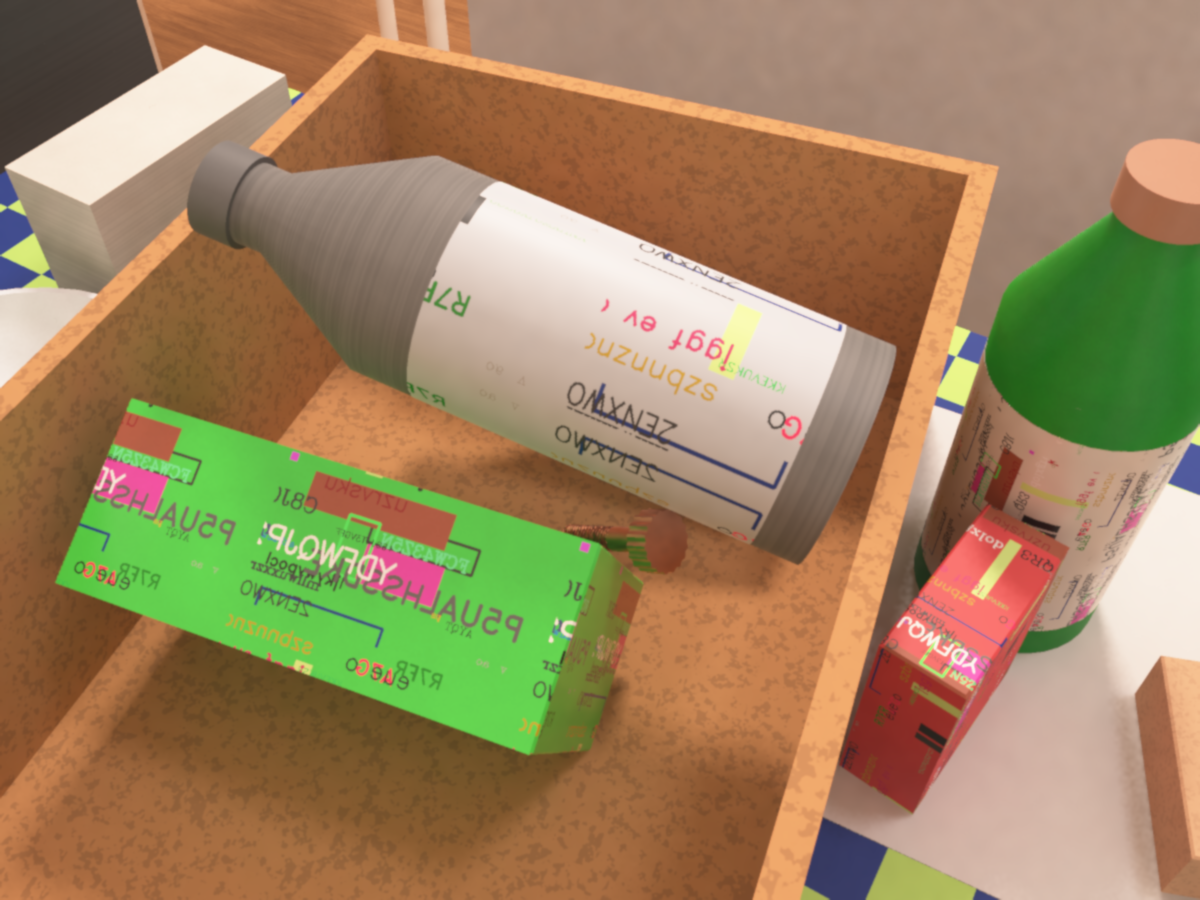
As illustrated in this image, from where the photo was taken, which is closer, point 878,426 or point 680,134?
point 680,134

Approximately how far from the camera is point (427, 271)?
315 millimetres

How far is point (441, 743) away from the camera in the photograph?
39.6cm

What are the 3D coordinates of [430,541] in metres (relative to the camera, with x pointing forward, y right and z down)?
(0.332, -0.048, 0.026)

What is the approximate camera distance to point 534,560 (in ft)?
1.068

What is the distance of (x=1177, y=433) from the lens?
0.341 meters

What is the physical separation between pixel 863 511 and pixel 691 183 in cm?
14.9

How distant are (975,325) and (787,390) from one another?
645 mm

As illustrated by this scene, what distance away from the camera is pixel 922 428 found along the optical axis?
336 mm

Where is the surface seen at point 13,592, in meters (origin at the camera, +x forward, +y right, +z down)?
(0.361, -0.182, 0.044)

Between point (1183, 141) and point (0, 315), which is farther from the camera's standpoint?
point (0, 315)

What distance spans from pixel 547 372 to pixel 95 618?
0.201 metres

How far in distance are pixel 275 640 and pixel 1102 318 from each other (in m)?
0.251

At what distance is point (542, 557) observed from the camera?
325mm

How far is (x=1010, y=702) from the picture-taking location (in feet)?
1.348

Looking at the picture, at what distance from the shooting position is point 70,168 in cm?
49.9
